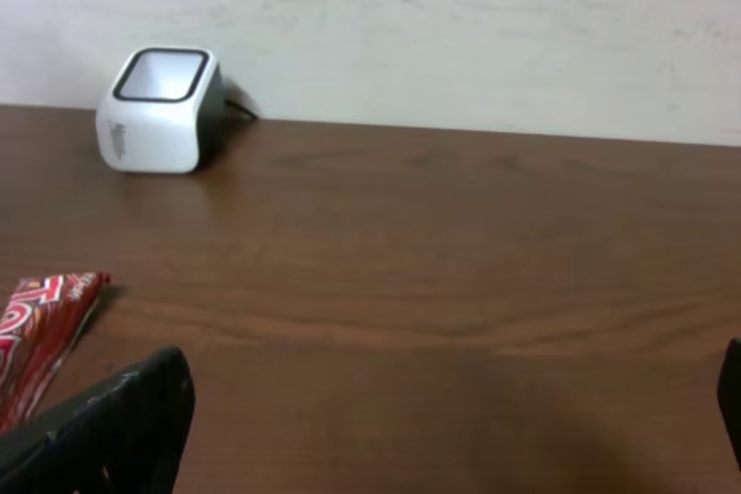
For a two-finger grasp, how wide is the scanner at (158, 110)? I'd estimate 12.0 cm.
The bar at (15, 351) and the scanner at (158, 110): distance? I'd say 25.0 cm.
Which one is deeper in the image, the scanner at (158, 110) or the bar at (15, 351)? The scanner is the farther one.
